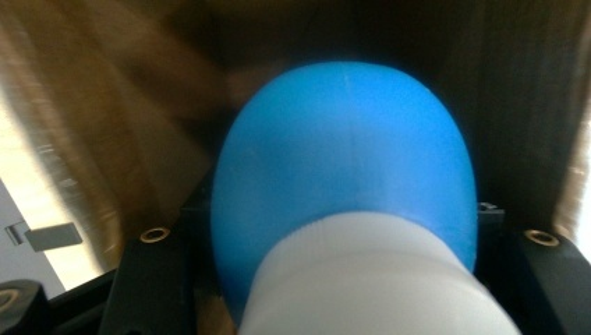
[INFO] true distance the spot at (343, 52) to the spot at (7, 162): 26.6 cm.
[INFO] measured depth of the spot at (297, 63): 19.8 cm.
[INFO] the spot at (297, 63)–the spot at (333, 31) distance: 3.0 cm.
